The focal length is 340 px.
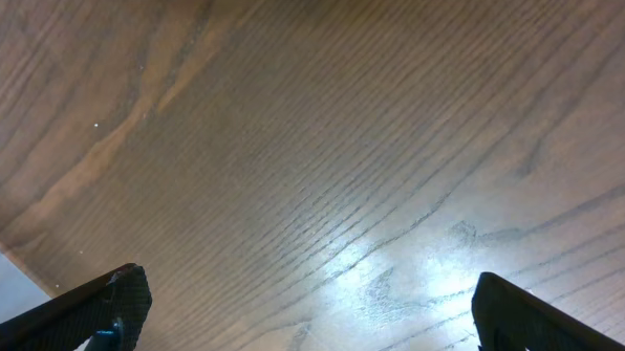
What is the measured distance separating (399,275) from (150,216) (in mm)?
180

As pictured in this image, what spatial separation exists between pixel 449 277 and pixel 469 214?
4.7cm

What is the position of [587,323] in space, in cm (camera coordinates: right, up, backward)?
(18.4, -9.9, -22.9)

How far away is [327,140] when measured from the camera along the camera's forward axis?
21.3cm

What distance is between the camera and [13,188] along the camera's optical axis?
9.71 inches

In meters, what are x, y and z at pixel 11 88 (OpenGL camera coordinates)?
(-0.205, 0.059, -0.225)

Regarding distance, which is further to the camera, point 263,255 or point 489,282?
point 263,255

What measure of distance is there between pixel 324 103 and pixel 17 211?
24.6 centimetres

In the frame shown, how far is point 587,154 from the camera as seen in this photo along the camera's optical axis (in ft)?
0.655

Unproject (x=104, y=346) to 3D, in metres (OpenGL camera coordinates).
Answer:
(-0.050, -0.041, -0.080)

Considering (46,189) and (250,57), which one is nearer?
(250,57)

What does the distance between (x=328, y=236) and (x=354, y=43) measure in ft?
0.405

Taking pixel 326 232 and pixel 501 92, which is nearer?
pixel 501 92

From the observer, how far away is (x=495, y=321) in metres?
0.086

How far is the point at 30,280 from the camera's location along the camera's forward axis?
0.269 meters

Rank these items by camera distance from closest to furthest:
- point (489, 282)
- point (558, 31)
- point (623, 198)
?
point (489, 282) < point (558, 31) < point (623, 198)

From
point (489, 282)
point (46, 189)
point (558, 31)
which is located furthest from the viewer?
point (46, 189)

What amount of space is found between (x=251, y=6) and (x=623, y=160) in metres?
0.234

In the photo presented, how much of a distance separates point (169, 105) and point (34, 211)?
0.142 meters

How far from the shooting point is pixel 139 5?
202 millimetres

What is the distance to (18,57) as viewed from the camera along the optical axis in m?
0.218

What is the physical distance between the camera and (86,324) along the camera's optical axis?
0.072 meters

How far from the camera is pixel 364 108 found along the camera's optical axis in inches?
8.09
